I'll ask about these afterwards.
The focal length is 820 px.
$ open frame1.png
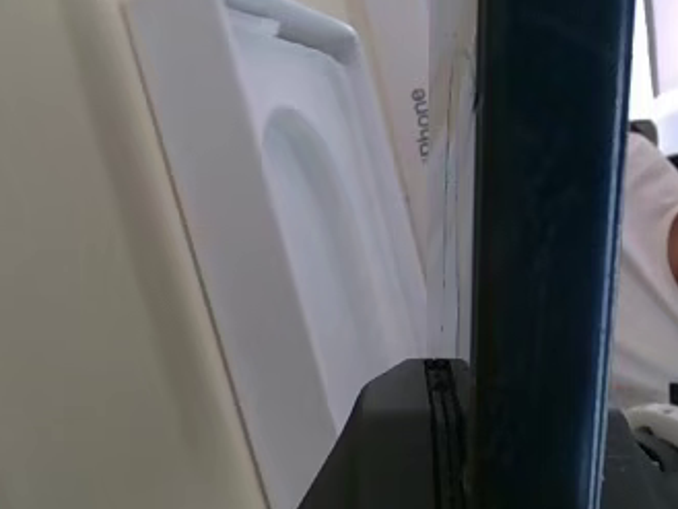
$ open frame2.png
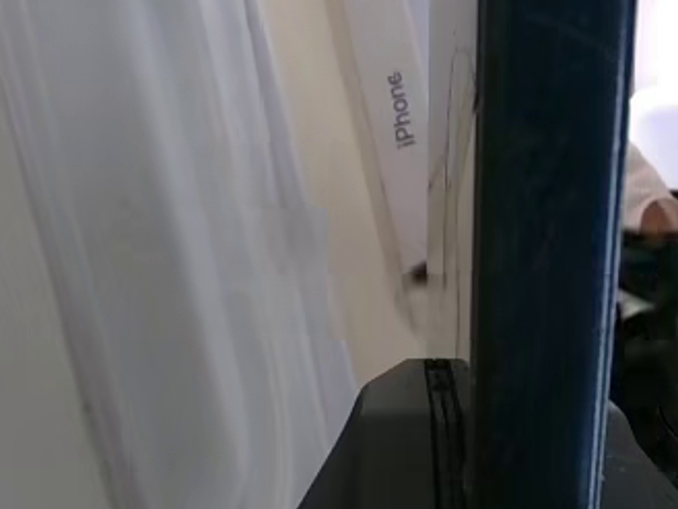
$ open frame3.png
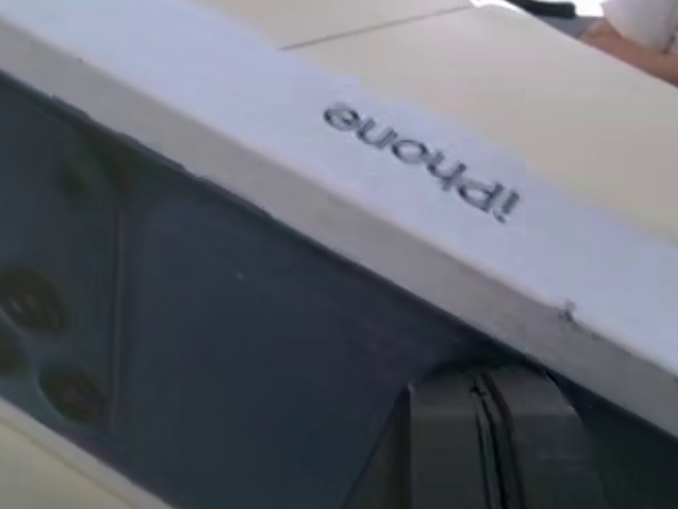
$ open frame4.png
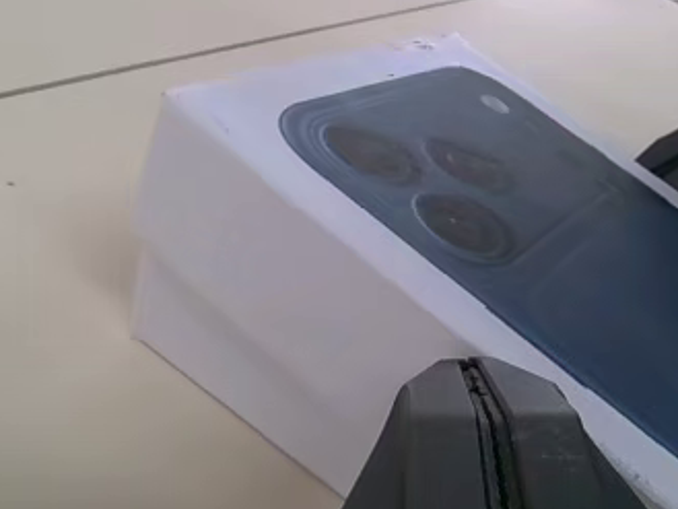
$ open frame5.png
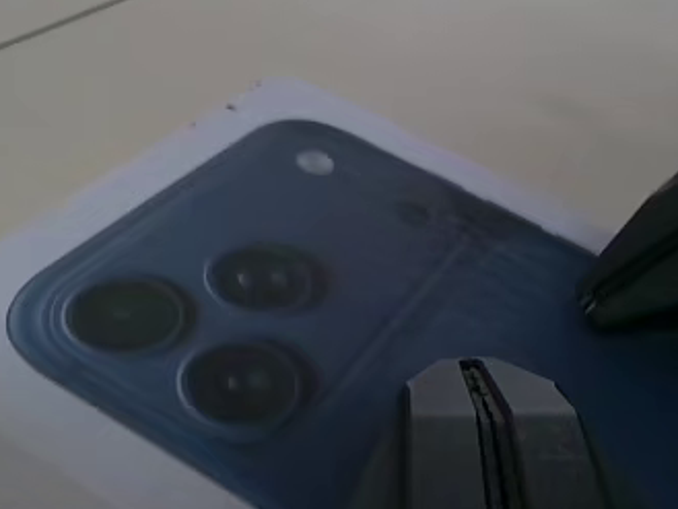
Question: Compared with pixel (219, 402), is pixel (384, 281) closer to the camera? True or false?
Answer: false

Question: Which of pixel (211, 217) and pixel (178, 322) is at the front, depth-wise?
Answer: pixel (178, 322)

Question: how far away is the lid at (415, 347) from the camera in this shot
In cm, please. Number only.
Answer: 12.2

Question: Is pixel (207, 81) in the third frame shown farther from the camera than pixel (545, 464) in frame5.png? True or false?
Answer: true

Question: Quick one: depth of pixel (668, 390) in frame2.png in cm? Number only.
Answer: 19.1

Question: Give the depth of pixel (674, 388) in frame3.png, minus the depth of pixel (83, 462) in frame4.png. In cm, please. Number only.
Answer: -3.7

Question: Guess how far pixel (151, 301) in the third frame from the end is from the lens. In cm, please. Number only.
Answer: 11.8

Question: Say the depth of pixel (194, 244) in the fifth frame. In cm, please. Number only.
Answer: 13.6

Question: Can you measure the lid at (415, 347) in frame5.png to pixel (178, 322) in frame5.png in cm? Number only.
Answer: 3.5

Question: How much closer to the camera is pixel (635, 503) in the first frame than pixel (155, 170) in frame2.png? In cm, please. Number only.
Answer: 12.1

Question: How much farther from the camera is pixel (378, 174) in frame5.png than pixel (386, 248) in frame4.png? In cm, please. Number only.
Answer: 4.4

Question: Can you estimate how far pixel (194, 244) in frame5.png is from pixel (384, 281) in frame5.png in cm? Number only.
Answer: 3.2

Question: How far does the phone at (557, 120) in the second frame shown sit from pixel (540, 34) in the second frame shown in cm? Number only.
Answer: 0.6

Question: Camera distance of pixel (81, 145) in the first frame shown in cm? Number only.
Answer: 19.2

